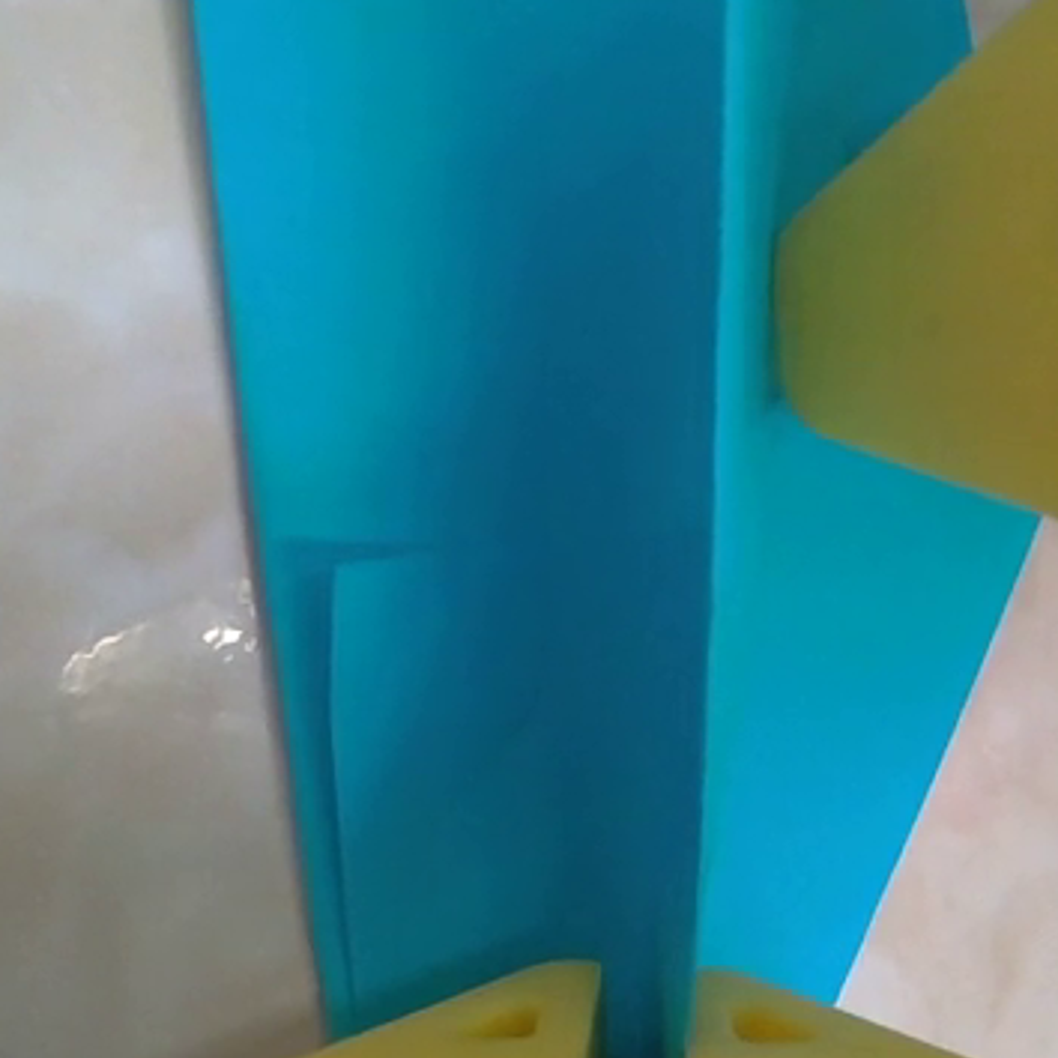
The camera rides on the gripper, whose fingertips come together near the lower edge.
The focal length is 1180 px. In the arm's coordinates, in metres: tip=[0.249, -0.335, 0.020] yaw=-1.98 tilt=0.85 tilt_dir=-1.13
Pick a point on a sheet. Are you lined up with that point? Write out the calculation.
Sheet: at (500, 315)
Where the gripper would land, going straight down: (639, 1022)
Offset right in the image: about -0.011 m
Offset up in the image: about 0.058 m
Image right, in the arm's axes = (cos(yaw), sin(yaw)) = (cos(-1.98), sin(-1.98)) = (-0.398, -0.917)
Image up, in the arm's axes = (-sin(yaw), cos(yaw)) = (0.917, -0.398)
Move = offset right * image right + offset up * image up = -0.011 * (-0.398, -0.917) + 0.058 * (0.917, -0.398) = (0.058, -0.013) m
New position = tip + move = (0.249, -0.335) + (0.058, -0.013) = (0.307, -0.348) m
Length of the move = sqrt(0.058^2 + (-0.013)^2) = 0.059 m
Lined up (within 0.02 m)? 0.059 >= 0.02, so no
